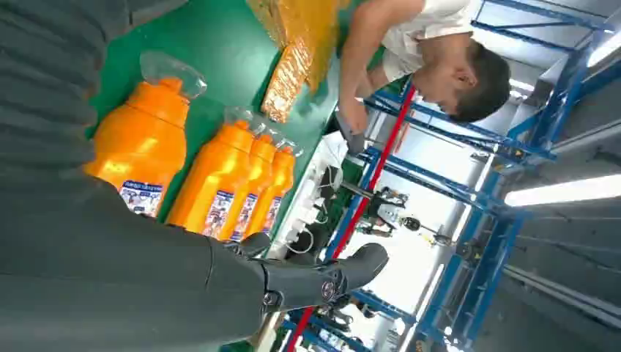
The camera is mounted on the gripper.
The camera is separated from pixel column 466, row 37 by 80.4 cm.
